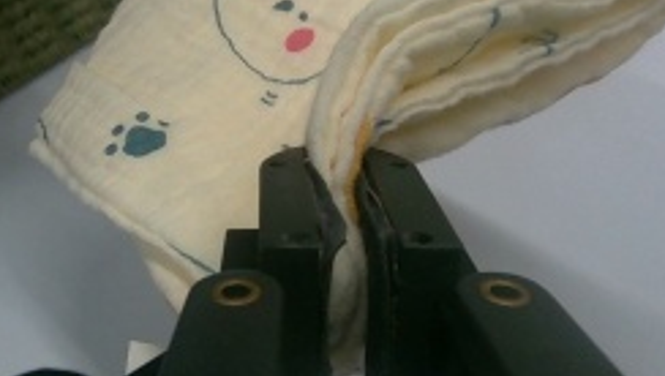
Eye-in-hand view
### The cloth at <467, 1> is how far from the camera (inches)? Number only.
4.4

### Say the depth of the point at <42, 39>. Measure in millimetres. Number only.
302

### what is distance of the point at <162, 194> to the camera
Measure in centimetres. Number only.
12.6

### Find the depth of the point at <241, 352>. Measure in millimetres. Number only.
60

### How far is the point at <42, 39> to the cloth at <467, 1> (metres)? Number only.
0.267

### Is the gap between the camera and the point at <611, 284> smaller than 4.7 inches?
Nope

